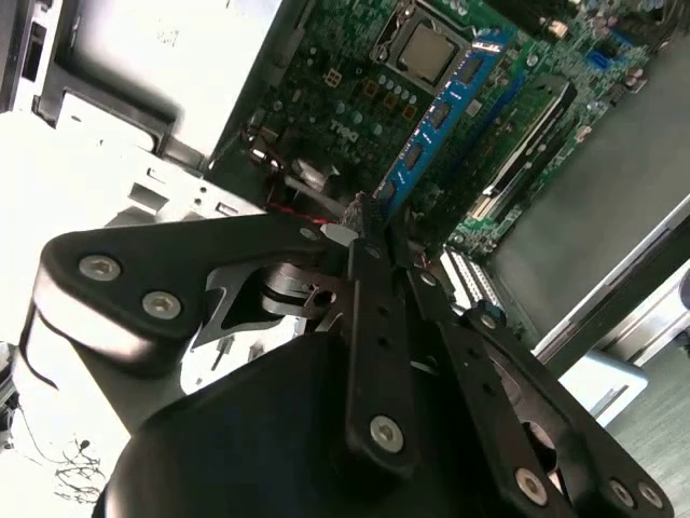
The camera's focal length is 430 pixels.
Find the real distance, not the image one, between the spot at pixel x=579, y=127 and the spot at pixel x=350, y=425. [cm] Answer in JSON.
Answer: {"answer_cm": 38.0}
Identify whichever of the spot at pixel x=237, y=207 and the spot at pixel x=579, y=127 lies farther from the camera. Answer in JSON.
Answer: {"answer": "spot at pixel x=579, y=127"}
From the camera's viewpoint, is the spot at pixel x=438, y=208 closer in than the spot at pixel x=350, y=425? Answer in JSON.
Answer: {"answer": false}
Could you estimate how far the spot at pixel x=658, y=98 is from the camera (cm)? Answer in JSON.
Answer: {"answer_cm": 31.2}
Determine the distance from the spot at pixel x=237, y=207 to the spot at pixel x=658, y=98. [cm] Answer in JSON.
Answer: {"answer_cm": 31.5}
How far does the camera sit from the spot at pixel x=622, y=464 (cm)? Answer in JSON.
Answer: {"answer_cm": 8.7}
